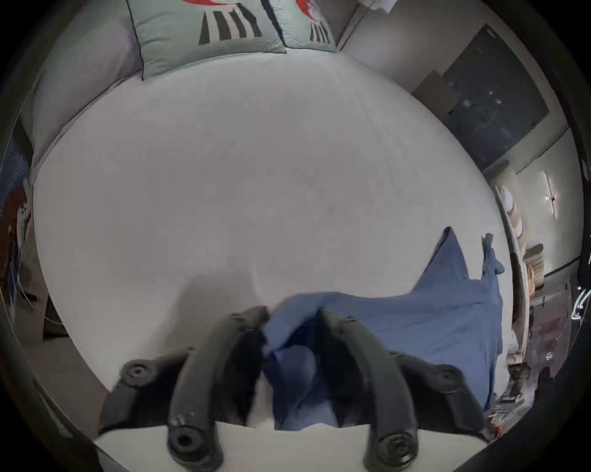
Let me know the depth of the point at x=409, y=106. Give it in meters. ~0.465 m
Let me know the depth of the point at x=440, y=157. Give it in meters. ~0.332 m
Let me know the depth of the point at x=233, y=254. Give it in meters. ~0.118 m
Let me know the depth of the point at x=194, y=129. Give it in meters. ~0.144 m
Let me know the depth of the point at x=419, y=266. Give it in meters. ~0.165 m
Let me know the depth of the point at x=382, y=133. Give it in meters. ~0.248 m
